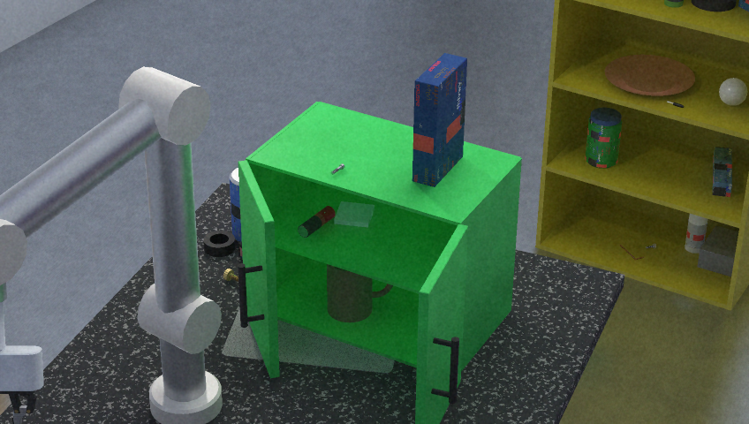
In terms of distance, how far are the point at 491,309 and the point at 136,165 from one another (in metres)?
2.496

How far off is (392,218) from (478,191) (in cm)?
23.0

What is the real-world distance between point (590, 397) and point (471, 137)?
4.273ft

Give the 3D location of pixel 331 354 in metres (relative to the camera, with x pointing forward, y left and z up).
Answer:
(2.307, 0.065, -0.218)

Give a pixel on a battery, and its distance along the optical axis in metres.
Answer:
[316,222], 2.325 metres

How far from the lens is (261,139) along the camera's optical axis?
4.769 m

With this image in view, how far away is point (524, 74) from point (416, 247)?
2.939m

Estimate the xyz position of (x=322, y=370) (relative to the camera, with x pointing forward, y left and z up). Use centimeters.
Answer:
(227.5, 7.8, -23.9)

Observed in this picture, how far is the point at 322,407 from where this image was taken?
86.71 inches

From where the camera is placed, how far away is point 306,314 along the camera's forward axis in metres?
2.385

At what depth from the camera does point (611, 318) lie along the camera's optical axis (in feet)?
13.062

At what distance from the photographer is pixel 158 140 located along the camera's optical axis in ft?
6.328

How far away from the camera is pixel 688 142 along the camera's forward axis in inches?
165.50

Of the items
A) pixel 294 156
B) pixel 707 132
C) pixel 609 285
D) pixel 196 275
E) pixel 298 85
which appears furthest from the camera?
pixel 298 85

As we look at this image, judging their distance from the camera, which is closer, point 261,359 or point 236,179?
point 261,359

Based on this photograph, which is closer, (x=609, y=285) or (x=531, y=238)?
(x=609, y=285)

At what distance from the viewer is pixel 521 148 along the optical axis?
4.730 m

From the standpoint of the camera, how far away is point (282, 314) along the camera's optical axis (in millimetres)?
2385
